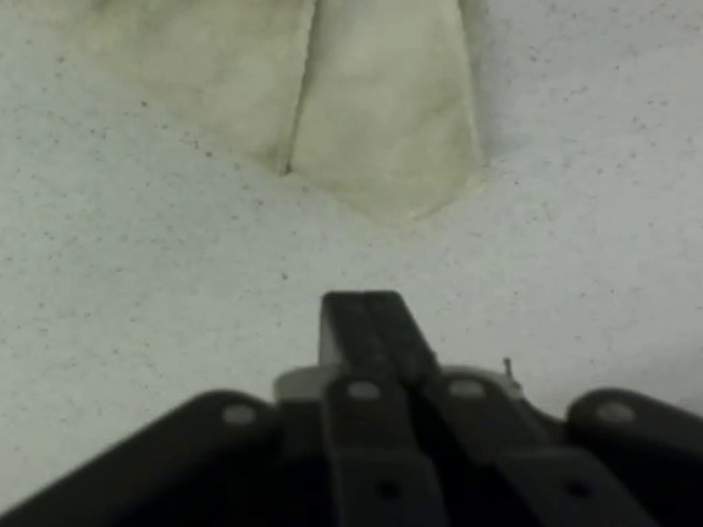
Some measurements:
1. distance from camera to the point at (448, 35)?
Maybe 29.4 cm.
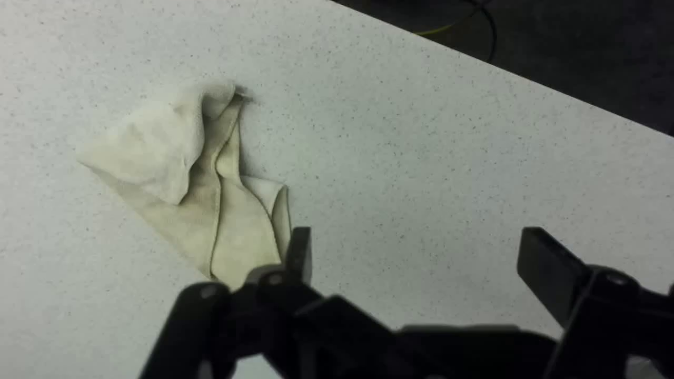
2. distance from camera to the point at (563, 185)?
Maybe 35.6 cm.
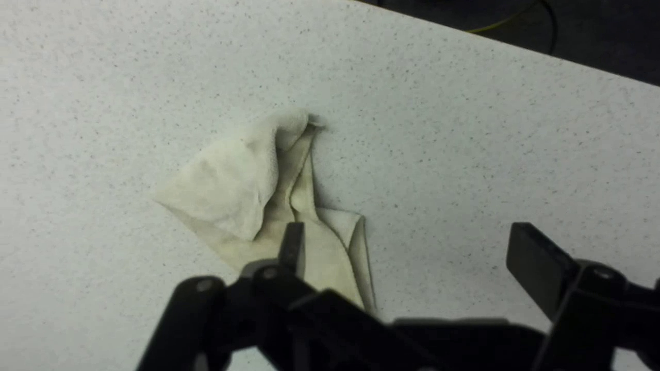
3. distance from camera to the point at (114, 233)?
Maybe 36.8 cm.
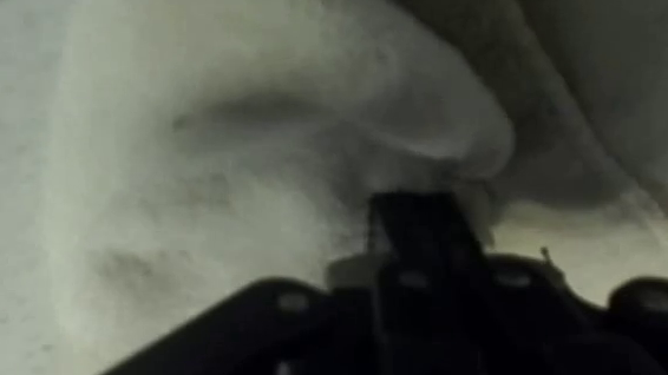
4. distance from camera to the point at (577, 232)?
Maybe 18.8 cm.
